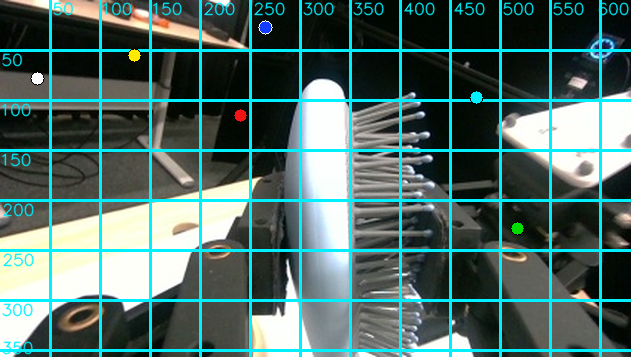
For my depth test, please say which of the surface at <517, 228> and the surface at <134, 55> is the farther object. the surface at <134, 55>
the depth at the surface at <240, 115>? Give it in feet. 5.3ft
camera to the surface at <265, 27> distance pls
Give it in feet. 4.8ft
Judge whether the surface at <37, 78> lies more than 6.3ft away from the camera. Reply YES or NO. NO
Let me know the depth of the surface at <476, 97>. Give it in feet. 3.8ft
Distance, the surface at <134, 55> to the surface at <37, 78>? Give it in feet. 1.6ft
